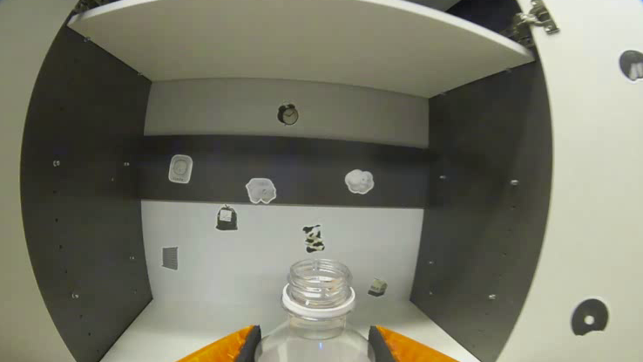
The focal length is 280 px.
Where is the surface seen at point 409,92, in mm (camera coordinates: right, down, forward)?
(145, -169, 429)

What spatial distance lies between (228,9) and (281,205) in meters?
0.307

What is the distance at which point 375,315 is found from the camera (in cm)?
40.0

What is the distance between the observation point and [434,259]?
396mm

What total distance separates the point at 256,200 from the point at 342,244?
0.155 meters

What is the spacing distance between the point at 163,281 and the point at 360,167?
0.389 m

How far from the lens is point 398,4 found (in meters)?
0.187

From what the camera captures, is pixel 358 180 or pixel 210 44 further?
pixel 358 180

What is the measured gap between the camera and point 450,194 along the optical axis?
0.378 m

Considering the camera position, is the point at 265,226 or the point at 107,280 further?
the point at 265,226

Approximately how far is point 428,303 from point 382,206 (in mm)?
198

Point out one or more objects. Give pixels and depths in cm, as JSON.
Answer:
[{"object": "white shelf", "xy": [301, 33], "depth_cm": 25.5}]

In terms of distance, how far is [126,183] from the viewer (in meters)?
0.331

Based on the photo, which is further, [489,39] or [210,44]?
[210,44]

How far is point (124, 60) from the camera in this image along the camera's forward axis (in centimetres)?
27.0

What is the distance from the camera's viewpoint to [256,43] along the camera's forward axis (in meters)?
0.278

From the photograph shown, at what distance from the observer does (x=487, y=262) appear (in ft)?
0.905

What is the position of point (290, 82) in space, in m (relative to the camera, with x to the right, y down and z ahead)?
(-0.047, -0.174, 0.406)
